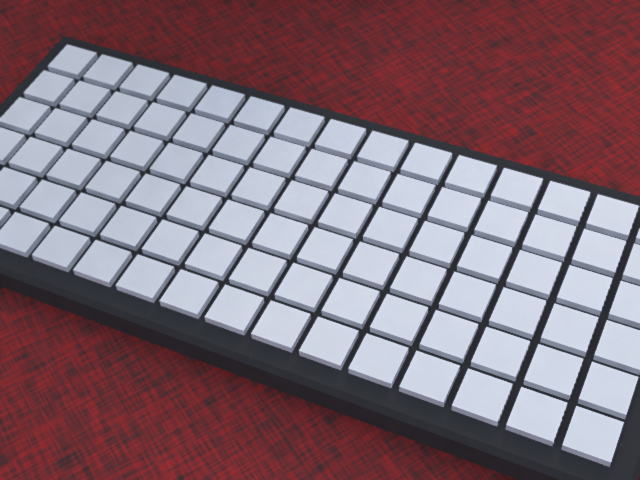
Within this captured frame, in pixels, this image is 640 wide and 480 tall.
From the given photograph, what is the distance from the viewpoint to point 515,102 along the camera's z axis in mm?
478

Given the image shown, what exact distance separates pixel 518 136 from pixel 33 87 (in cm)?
21.4

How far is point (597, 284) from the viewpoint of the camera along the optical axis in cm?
39.0

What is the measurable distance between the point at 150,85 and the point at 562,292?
202 mm

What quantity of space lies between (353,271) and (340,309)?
0.018 m

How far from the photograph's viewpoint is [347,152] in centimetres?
44.0

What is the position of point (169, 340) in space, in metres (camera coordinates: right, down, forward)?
(-0.055, 0.037, 0.395)

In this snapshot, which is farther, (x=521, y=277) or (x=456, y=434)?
(x=521, y=277)

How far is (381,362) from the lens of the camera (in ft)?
1.226

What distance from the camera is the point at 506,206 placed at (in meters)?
0.417

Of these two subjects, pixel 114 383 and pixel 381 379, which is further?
pixel 114 383

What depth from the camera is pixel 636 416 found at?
35.8cm

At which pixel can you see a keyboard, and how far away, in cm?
(331, 259), 40.4 cm

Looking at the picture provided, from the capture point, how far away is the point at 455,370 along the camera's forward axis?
37.0 centimetres

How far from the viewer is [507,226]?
16.15 inches

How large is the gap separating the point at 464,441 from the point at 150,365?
120mm

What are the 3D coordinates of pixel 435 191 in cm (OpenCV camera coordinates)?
(4.6, -1.9, 42.8)
